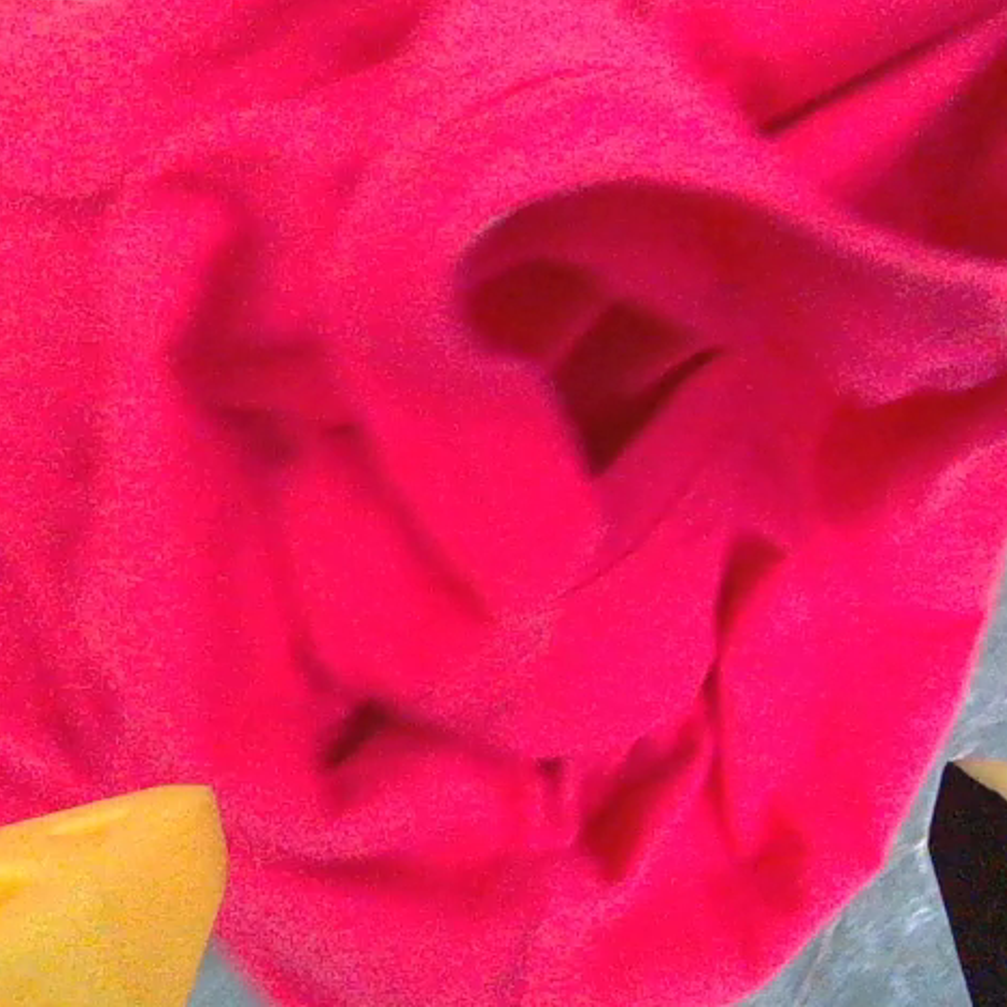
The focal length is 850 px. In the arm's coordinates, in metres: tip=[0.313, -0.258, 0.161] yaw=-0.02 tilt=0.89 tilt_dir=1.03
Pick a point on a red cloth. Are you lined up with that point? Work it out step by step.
Red cloth: at (582, 620)
Where the gripper would land, going straight down: (286, 775)
Error right in the picture ≈ 0.050 m
Error up in the picture ≈ 0.034 m
Picture right, in the arm's axes = (cos(yaw), sin(yaw)) = (cos(-0.02), sin(-0.02)) = (1.000, -0.020)
Picture up, in the arm's axes = (-sin(yaw), cos(yaw)) = (0.020, 1.000)
Move = error right × picture right + error up × picture up = 0.050 × (1.000, -0.020) + 0.034 × (0.020, 1.000) = (0.051, 0.033) m
Goal = tip + move = (0.313, -0.258) + (0.051, 0.033) = (0.364, -0.225) m
Distance to move = √(0.051² + 0.033²) = 0.061 m
Lined up (within 0.02 m)? 0.061 ≥ 0.02, so no
